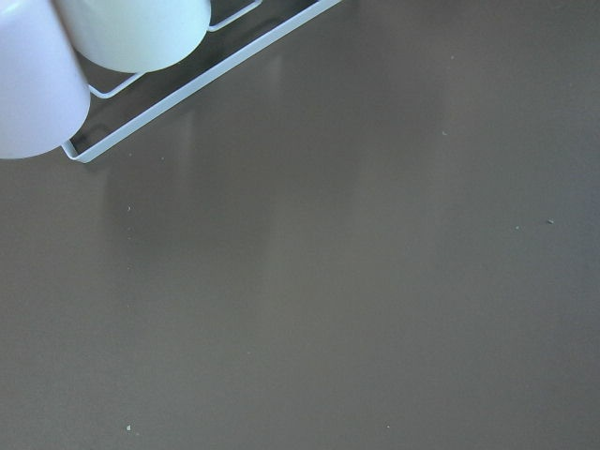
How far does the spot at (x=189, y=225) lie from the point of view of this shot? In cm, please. About 30.1 centimetres from the camera.
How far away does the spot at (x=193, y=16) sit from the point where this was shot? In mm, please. That's 206 millimetres.
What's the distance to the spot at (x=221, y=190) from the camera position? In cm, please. It's roughly 30.0 centimetres from the lens.
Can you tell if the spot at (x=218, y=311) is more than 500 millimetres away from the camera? No.
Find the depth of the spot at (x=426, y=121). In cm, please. That's 29.1 centimetres.
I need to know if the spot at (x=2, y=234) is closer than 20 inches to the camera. Yes.
